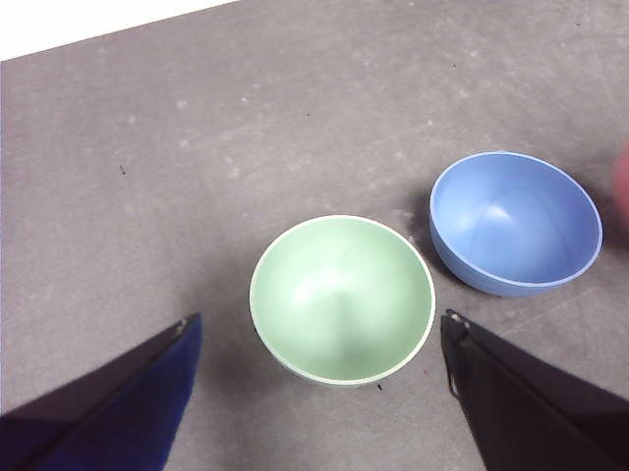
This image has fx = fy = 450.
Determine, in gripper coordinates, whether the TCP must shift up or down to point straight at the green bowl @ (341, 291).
down
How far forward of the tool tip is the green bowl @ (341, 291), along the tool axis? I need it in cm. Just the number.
27.2
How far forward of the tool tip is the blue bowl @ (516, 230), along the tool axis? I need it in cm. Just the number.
32.2
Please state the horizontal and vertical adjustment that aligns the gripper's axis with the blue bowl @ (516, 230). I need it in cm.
right 20.1; down 8.5
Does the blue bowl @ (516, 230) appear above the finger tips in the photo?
yes
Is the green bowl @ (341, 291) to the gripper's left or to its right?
right
